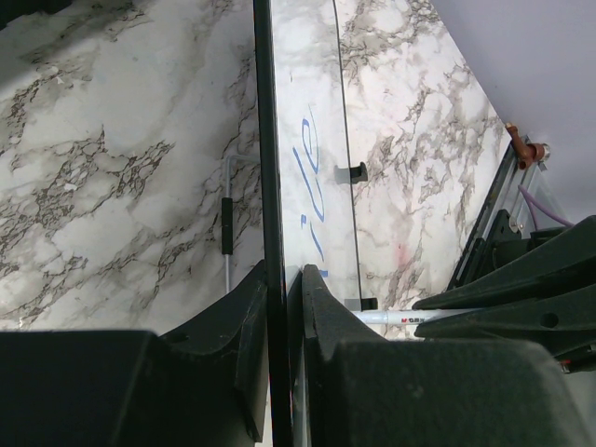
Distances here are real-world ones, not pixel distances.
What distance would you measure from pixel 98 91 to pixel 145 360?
0.33 meters

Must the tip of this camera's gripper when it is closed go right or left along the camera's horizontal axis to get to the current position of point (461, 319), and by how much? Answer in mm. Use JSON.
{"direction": "right", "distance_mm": 107}

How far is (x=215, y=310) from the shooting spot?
0.310ft

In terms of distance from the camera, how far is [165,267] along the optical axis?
12.03 inches

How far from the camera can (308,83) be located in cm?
19.2

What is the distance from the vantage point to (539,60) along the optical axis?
0.63 m

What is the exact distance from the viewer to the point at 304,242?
0.15 metres

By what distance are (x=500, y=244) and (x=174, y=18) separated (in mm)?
556

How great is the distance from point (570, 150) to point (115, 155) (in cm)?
80.3

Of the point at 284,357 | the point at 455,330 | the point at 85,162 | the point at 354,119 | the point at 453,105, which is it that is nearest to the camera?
the point at 284,357

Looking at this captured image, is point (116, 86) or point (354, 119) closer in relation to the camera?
point (116, 86)

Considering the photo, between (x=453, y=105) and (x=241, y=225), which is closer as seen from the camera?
(x=241, y=225)

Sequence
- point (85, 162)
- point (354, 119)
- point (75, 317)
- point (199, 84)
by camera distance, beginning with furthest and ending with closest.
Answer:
point (354, 119) > point (199, 84) > point (85, 162) > point (75, 317)

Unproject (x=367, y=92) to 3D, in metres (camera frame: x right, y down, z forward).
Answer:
(0.091, -0.183, 0.493)

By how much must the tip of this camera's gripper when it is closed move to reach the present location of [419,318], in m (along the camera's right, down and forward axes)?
(0.086, 0.042, 0.093)

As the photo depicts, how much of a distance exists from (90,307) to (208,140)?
176mm

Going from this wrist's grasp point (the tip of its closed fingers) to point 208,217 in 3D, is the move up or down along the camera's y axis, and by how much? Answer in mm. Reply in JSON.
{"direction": "up", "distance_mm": 28}

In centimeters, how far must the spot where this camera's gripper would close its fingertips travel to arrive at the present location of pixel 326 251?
6.3

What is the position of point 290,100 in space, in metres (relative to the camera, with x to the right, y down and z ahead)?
(-0.004, -0.052, 0.148)

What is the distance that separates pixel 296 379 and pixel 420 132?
1.656 feet

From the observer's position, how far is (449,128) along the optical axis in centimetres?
59.6

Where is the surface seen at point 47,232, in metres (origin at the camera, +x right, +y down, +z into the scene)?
(-0.184, 0.003, 0.263)

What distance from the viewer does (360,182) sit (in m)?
0.46

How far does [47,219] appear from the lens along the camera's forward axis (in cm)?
26.4

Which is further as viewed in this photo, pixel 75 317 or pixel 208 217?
pixel 208 217

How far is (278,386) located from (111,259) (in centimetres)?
22.6

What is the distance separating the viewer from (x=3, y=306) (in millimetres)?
242
